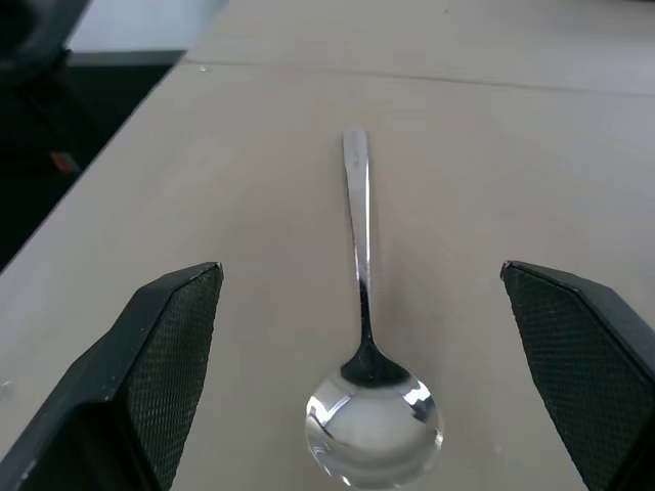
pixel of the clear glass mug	No clear glass mug in view.
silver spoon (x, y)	column 370, row 408
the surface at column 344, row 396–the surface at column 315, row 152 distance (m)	0.122
